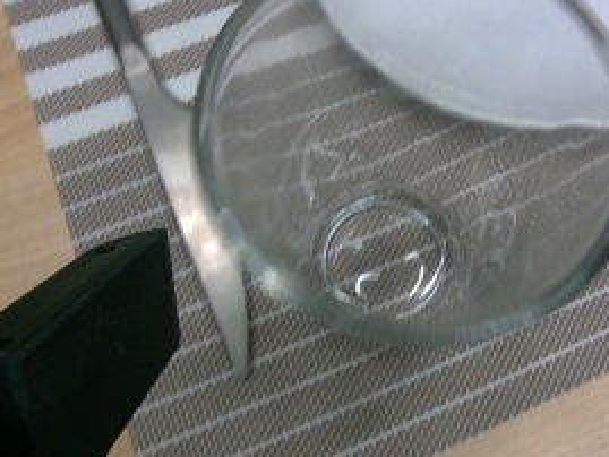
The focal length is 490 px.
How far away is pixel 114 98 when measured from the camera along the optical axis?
0.198m

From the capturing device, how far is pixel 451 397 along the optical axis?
15.9cm

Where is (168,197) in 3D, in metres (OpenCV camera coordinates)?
(-0.048, -0.011, 0.184)

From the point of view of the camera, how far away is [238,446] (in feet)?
0.534

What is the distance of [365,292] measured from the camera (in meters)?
0.169

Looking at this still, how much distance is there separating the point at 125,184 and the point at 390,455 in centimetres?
13.3

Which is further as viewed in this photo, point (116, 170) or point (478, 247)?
point (116, 170)

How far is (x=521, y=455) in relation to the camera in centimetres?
15.2

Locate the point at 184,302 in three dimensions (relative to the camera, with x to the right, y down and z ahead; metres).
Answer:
(-0.041, 0.025, 0.176)

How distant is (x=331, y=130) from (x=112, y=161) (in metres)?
0.082

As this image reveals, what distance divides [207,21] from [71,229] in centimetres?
9.5

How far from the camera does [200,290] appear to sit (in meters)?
0.176

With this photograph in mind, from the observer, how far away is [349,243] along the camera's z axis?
0.175 meters

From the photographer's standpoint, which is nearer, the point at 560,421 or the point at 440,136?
the point at 560,421

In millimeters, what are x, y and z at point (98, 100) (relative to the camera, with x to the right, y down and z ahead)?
(-78, -49, 199)

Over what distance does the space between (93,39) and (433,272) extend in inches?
6.33

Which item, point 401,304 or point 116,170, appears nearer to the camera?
point 401,304

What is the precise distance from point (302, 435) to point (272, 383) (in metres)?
0.019

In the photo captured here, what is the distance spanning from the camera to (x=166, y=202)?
185 millimetres

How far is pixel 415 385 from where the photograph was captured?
161 mm

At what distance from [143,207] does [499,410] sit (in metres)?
0.143
